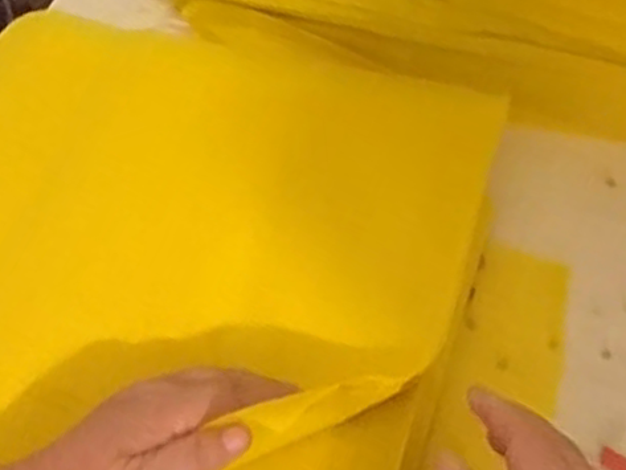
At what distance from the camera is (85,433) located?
35.4 cm

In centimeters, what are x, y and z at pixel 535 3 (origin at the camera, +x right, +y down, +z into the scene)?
(13.1, -13.9, 50.0)

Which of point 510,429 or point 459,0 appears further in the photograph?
point 459,0

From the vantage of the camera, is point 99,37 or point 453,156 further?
point 99,37

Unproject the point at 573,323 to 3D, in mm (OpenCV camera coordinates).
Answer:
(148, 51, 490)

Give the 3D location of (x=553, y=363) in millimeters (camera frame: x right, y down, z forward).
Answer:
(132, 71, 474)

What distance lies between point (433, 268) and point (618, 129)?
18.2 cm

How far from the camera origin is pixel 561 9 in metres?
0.498

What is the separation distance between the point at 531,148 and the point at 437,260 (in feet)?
0.474

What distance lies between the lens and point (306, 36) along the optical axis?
59.2 centimetres

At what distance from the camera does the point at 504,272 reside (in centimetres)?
50.7

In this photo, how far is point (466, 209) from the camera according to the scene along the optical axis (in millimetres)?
486

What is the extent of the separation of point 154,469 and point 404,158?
0.866 ft

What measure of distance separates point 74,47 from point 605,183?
37.4cm

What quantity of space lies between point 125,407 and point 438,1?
325mm

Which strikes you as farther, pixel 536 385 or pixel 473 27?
pixel 473 27

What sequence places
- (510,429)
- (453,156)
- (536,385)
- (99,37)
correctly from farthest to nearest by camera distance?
(99,37) > (453,156) > (536,385) > (510,429)

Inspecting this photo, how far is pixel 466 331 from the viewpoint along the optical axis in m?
0.482

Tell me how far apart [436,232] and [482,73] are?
5.05 inches

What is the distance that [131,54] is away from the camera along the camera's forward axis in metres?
0.571

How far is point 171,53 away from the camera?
577 mm

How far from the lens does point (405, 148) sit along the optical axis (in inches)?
20.64

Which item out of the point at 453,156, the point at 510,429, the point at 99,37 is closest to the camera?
the point at 510,429
